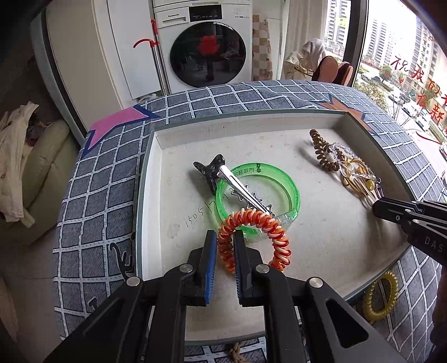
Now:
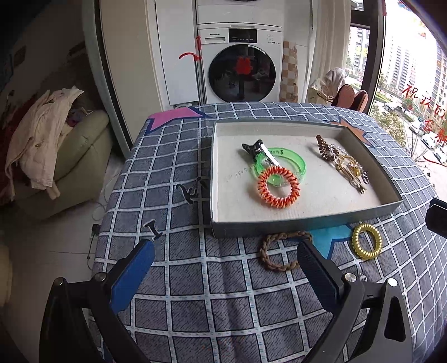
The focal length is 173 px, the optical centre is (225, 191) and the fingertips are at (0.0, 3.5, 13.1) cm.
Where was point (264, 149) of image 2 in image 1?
[227, 173]
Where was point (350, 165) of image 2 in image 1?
[361, 175]
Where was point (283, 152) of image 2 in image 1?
[262, 169]
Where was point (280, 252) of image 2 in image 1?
[259, 347]
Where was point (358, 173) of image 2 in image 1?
[371, 186]
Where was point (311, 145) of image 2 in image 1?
[304, 145]
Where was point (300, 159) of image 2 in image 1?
[288, 179]
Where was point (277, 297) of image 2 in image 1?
out of view
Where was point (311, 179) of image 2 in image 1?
[307, 213]
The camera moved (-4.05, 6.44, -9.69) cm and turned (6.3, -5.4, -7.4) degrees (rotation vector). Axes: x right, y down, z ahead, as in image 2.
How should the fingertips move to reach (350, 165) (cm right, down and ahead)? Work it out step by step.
Same point in image 1: (361, 175)
Lens distortion: too large to triangulate
Estimated depth ≈ 23.5 cm
Right of the camera ≈ 21.2 cm
Down from the camera ≈ -4.3 cm
From the fingertips = (right, down, depth) - fingertips = (21.2, -4.3, 23.5) - (0.0, 3.5, 13.1) = (21.2, -7.8, 10.4) cm
Would closing now pinch that exact spot? no
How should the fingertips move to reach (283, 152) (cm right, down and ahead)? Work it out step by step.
Same point in image 1: (262, 169)
Lens distortion: small
Corrected for the turn = (262, 169) rotated by (-6.3, 5.4, 7.4) degrees = (280, 194)
Shift in y = 194 - 152 = 42 px
Pixels from centre = 194 - 191 = 3 px
Depth = (focal length · move down - pixels from centre · move ahead) / shift = (173 · 6.44 - 3 · (-9.69)) / 42 = (1114.12 - (-29.07)) / 42 = 1143.19 / 42 = 27.2 cm
Right of the camera ≈ 9.7 cm
Down from the camera ≈ -6.4 cm
From the fingertips = (right, down, depth) - fingertips = (9.7, -6.4, 27.2) - (0.0, 3.5, 13.1) = (9.7, -9.9, 14.1) cm
Would closing now pinch that exact spot? no
